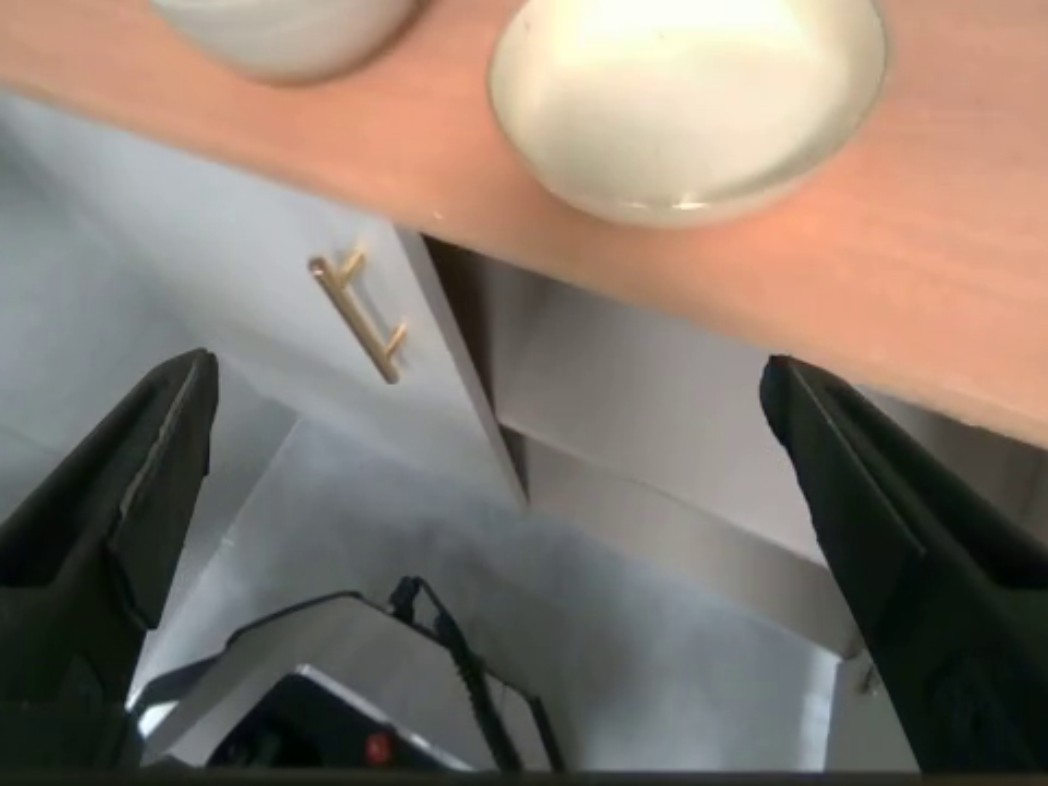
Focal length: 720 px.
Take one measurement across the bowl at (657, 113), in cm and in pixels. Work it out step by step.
Actual size ≈ 13.7 cm
Edge pixels: (494, 113), (865, 113)
Size in the image = 865 - 494 = 371 px
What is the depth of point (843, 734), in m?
0.704
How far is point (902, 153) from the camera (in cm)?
27.4
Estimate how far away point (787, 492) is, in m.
0.580
